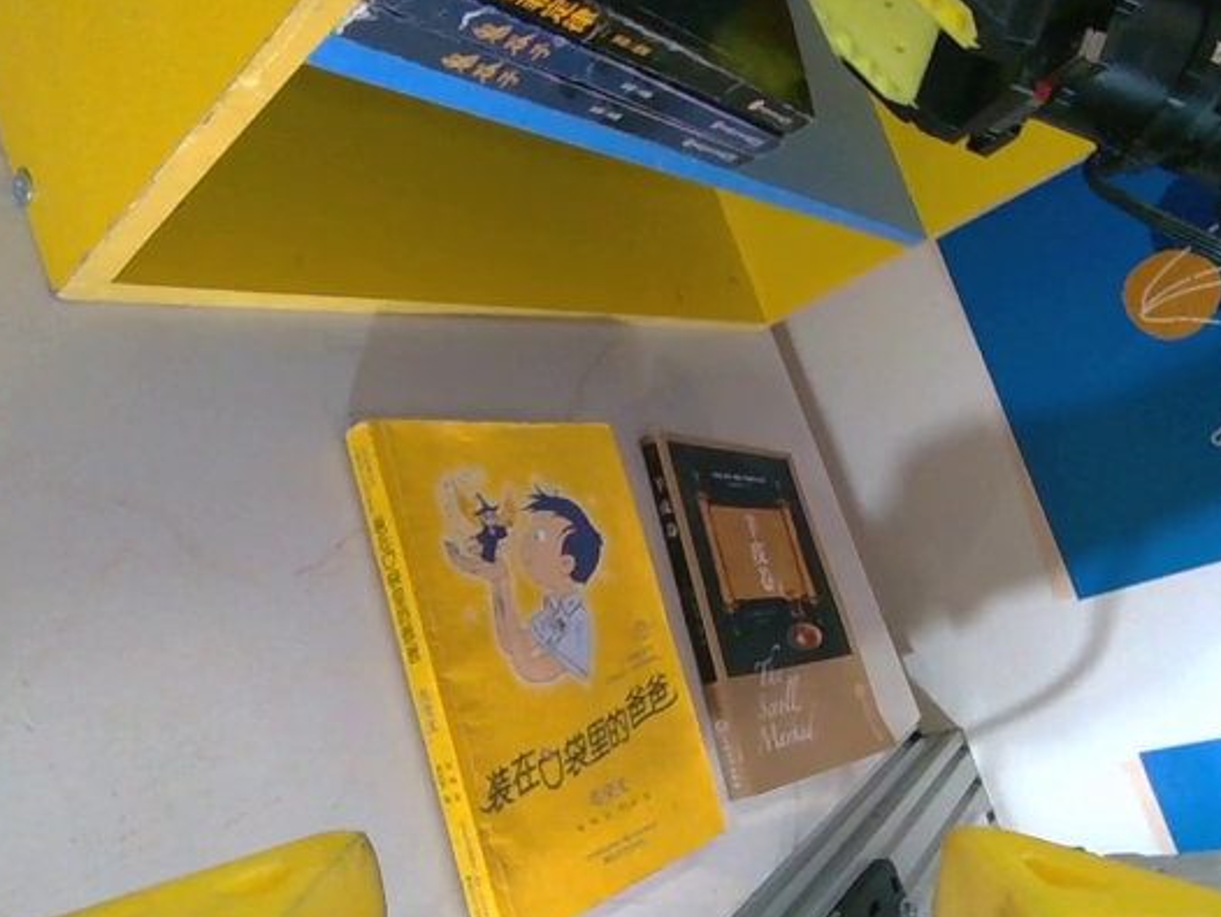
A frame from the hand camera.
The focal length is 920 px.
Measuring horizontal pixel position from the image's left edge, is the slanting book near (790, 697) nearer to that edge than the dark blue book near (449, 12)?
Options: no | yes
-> no
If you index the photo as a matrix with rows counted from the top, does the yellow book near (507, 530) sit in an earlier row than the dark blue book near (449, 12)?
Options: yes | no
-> no
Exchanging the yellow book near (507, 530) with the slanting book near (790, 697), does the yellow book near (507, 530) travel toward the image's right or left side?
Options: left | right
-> right
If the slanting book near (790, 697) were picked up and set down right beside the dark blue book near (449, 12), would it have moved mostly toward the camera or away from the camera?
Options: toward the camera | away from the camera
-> toward the camera
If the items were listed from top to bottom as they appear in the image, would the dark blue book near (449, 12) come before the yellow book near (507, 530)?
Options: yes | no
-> yes
